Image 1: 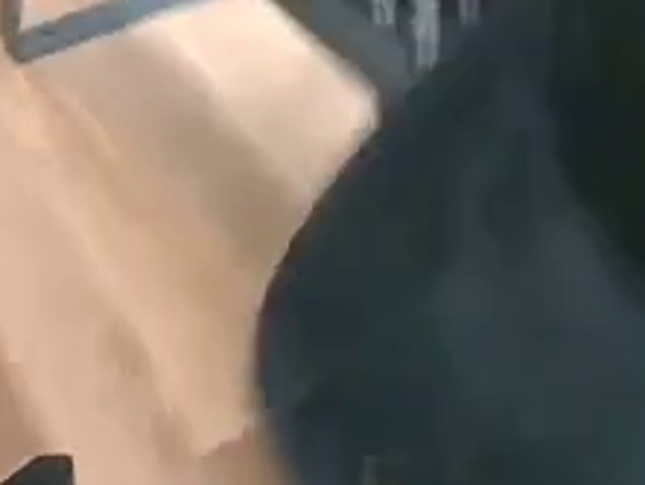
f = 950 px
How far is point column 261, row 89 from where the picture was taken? 423 millimeters.
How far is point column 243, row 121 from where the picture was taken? 407 millimeters.
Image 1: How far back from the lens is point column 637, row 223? 215 millimeters.
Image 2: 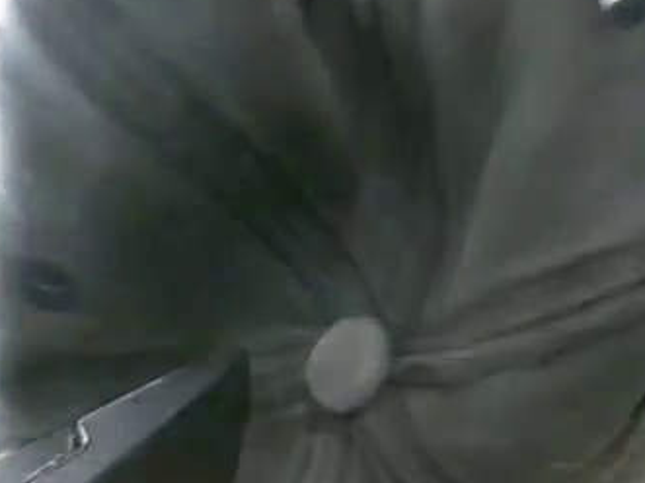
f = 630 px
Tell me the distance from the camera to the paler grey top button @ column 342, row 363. 104 millimeters.
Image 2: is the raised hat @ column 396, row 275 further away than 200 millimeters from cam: No.
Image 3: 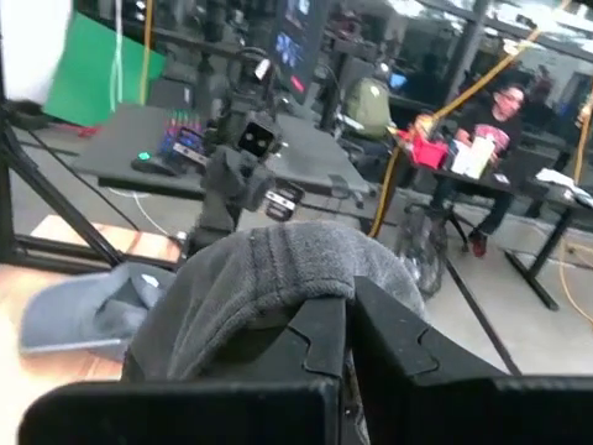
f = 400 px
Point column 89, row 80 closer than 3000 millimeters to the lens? No.
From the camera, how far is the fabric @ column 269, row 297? 97 millimeters.
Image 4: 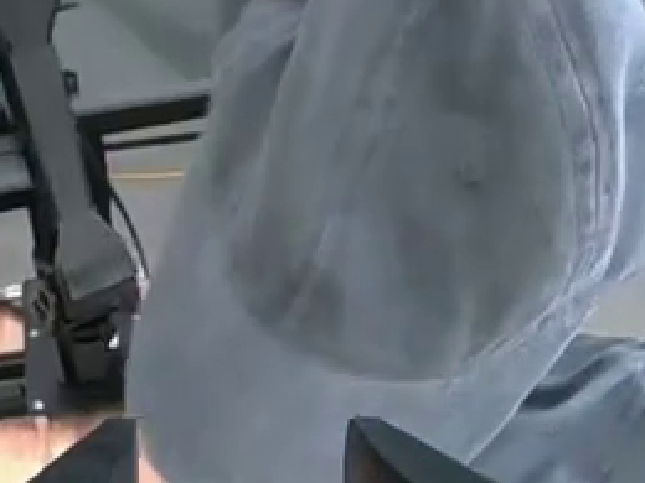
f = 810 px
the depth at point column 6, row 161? 991 millimeters.
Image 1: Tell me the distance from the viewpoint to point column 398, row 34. 240 millimeters.
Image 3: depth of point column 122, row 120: 1401 millimeters.
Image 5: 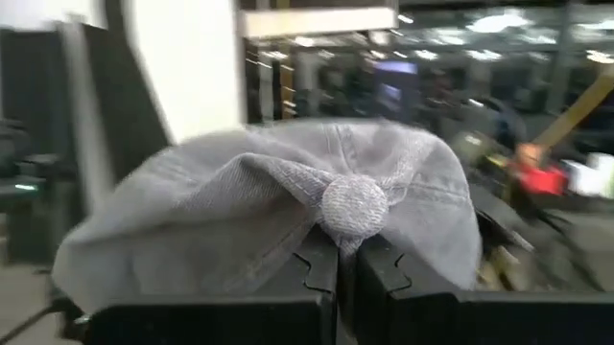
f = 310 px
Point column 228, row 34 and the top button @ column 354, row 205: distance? 3565 millimeters.
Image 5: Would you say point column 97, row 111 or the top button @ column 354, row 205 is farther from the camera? Point column 97, row 111.
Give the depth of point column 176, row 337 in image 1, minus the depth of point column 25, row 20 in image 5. -1995 millimeters.
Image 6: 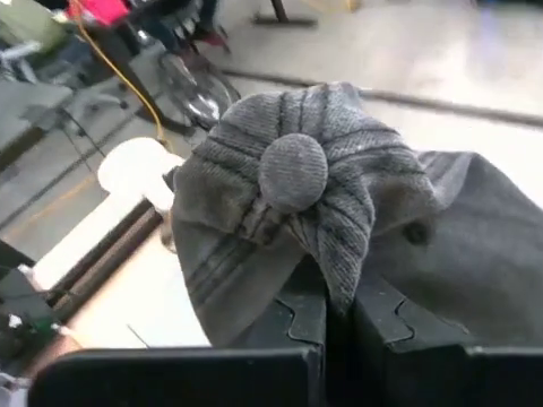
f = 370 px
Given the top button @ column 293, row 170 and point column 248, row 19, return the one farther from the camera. Point column 248, row 19.
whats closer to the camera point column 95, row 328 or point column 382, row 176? Point column 382, row 176.
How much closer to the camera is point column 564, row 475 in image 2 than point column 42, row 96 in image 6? 825 millimeters.
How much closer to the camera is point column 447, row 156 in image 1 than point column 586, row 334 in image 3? 2419 millimeters.
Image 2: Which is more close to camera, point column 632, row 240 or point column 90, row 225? Point column 632, row 240.
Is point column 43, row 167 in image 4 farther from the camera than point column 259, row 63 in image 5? No.
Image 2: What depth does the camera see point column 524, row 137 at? 87 millimeters.
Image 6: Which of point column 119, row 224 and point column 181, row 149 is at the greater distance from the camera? Point column 181, row 149.
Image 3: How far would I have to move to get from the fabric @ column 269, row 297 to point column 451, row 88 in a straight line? 4123 millimeters.
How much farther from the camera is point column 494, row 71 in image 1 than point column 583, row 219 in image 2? 144 millimeters.
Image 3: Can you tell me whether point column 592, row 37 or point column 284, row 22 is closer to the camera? Point column 284, row 22.
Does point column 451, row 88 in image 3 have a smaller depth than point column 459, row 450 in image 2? No.
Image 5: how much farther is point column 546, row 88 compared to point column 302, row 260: 2971 millimeters.
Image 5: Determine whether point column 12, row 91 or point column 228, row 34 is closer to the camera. Point column 12, row 91.
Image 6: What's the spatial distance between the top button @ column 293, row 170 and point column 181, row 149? 2387 millimeters.
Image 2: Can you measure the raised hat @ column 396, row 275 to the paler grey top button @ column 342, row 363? 17 millimeters.
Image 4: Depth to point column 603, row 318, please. 2316 millimeters.
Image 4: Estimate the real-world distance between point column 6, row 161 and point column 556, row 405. 785 millimeters.
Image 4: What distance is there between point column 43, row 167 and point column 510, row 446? 399 millimeters.
